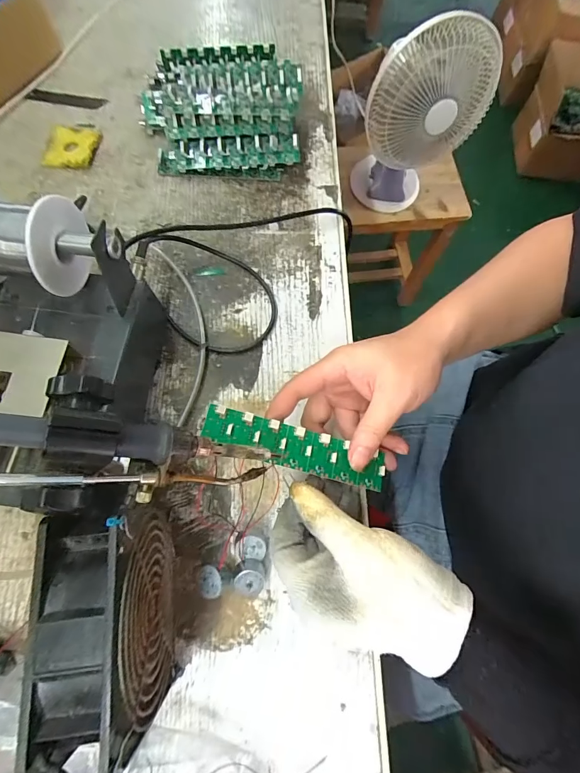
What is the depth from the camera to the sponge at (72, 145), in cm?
43.0
